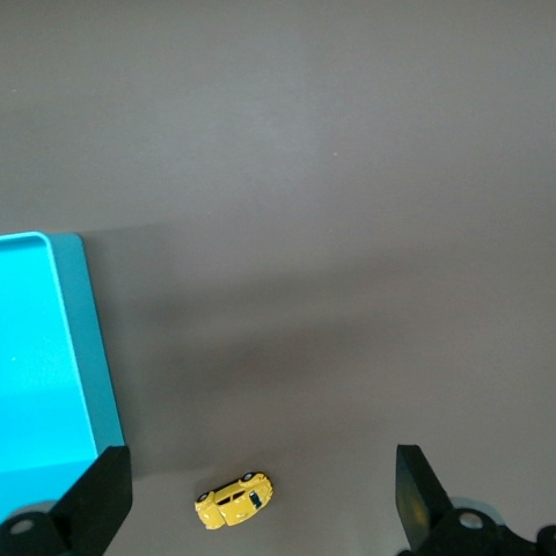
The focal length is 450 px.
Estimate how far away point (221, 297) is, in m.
0.563
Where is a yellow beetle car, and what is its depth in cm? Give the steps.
Position in the image: (234, 503)
Endpoints: (199, 518), (272, 484)
Size in pixels = sqrt((272 - 199)^2 + (518 - 484)^2) = 81 px
Actual size ≈ 10.6 cm
Distance from the camera = focal length * actual size / size in pixels = 450 * 10.6 / 81 = 58.9 cm
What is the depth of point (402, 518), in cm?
13.8
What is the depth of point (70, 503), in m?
0.115
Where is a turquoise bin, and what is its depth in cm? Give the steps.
Position in the image: (17, 410)
Endpoints: (20, 234), (20, 506)
Size in pixels = 506 - 234 = 272 px
Actual size ≈ 32.4 cm
Distance from the camera = focal length * actual size / size in pixels = 450 * 32.4 / 272 = 53.6 cm
